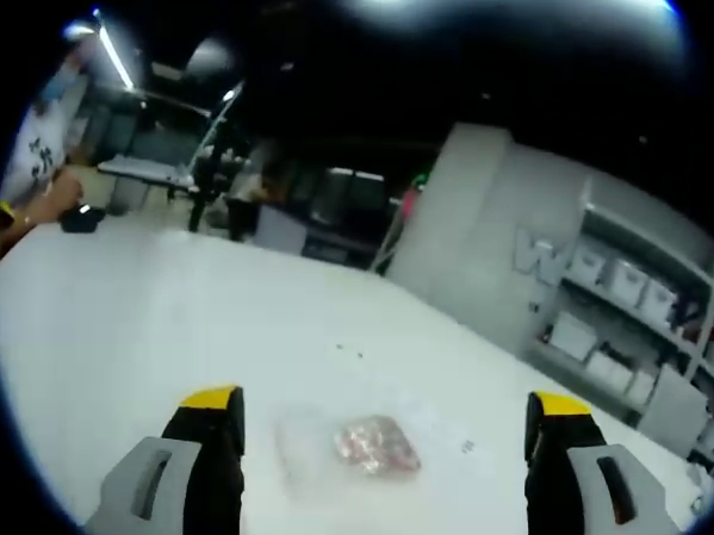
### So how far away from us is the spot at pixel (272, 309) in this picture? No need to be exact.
Roughly 15 in.

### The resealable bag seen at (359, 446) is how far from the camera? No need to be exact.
Its depth is about 7 in.

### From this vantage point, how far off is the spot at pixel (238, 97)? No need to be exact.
The camera is 18 in from the spot at pixel (238, 97).

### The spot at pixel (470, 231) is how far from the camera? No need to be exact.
About 88 in from the camera.

